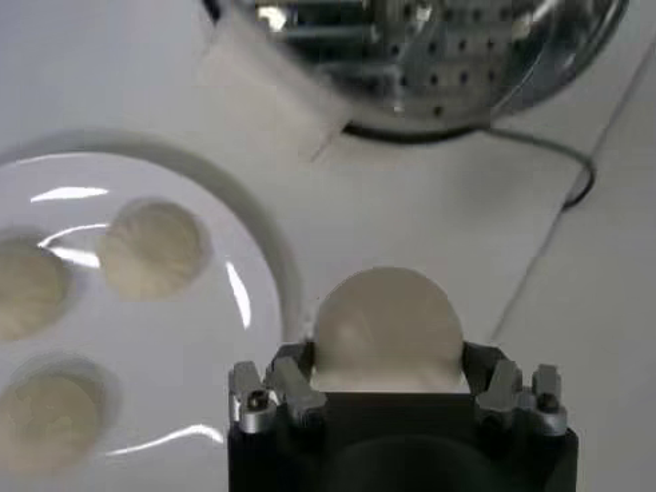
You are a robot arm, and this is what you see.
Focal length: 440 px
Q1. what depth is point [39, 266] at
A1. 15.2 in

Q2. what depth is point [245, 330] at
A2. 17.3 in

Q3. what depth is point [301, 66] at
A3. 9.5 in

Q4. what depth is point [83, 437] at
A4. 15.6 in

